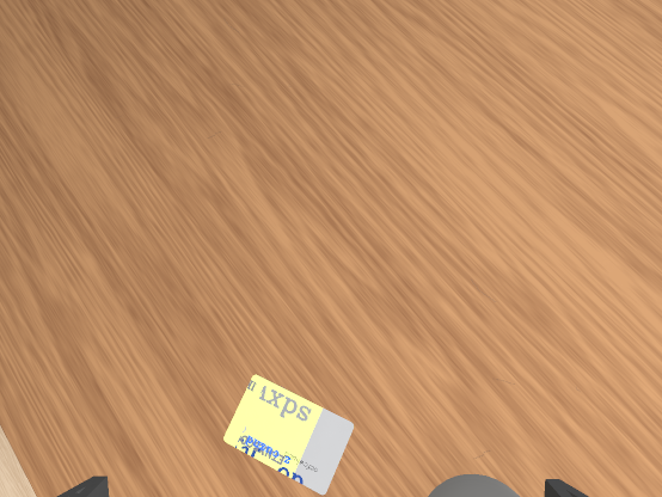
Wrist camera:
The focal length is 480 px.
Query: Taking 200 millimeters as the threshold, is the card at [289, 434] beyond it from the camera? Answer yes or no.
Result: Yes.
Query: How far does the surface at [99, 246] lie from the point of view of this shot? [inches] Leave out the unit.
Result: 16.5
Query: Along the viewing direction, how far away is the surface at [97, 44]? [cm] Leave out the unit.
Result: 47.9
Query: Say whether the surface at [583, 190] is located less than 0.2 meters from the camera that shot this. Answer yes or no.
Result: No.
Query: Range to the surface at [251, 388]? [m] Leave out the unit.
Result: 0.369
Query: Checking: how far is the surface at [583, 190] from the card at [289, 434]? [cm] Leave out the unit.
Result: 29.2
